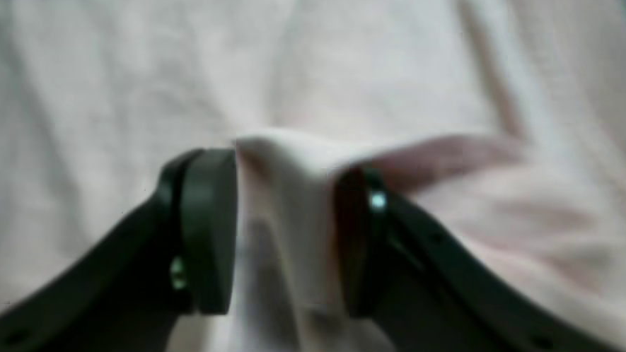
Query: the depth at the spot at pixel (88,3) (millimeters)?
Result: The spot at pixel (88,3) sits about 173 mm away.
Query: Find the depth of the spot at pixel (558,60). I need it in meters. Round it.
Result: Roughly 0.13 m.
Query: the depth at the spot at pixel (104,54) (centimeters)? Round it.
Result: It's roughly 17 cm from the lens.
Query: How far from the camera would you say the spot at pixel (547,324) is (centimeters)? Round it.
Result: About 6 cm.
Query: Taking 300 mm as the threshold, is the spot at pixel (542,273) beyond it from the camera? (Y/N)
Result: N.
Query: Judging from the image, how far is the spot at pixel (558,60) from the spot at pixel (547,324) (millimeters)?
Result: I get 100 mm.
